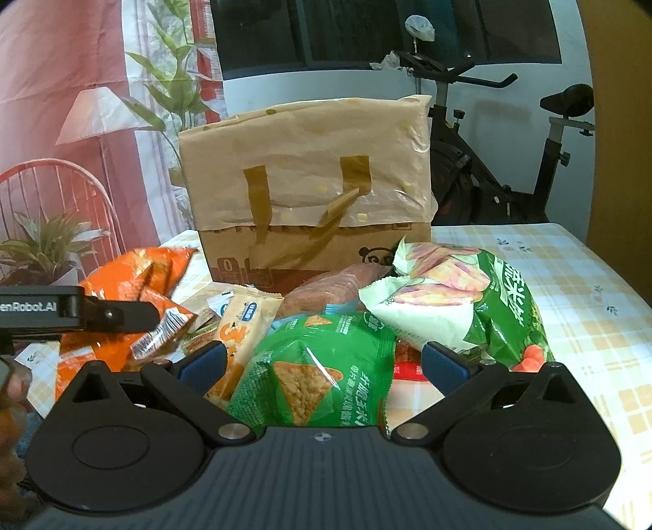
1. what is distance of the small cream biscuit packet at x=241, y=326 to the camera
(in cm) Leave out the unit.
25.5
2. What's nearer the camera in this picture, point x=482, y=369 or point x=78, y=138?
point x=482, y=369
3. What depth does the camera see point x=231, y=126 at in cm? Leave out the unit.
30.2
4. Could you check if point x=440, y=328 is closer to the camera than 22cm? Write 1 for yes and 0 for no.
1
